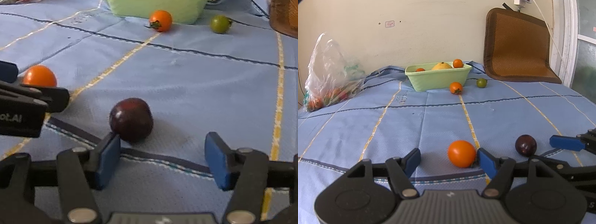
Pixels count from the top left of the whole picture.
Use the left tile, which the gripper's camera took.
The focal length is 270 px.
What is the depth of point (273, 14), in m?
0.462
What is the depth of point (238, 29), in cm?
37.9
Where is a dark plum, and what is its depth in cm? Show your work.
Position in the image: (131, 120)
Opposite edges: (122, 100), (139, 142)
Apparent span = √((139 − 122)² + (142 − 100)²) = 45 px
Real span ≈ 2.8 cm
Distance = focal length × real span ÷ apparent span = 270 × 2.8 ÷ 45 = 16.8 cm
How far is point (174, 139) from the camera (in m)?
0.171
